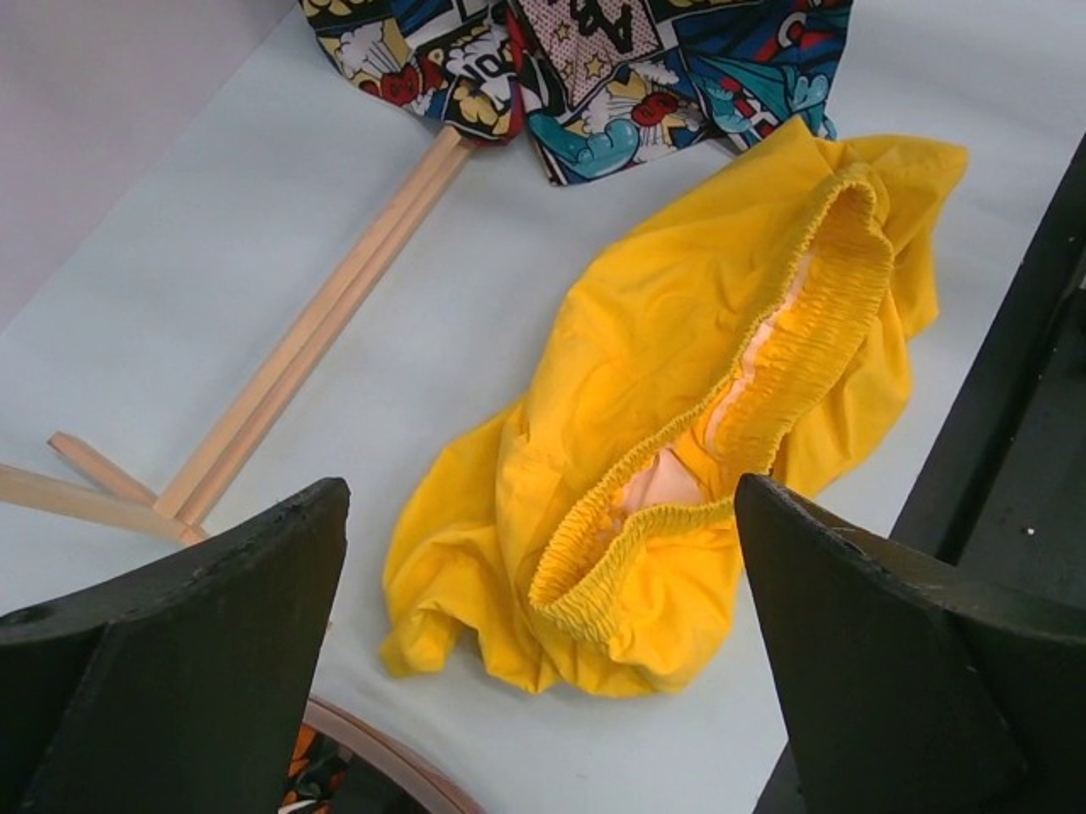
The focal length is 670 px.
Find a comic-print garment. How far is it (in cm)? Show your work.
Position in the image: (616, 83)
Edge pixels: (367, 92), (827, 92)
Size in the image = 827 − 367 = 460 px
True size ≈ 39.9 cm
Depth = focal length × true size / size in the image = 670 × 39.9 / 460 = 58.1 cm
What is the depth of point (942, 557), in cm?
43.0
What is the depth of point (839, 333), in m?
0.422
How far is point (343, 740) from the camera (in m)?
0.338
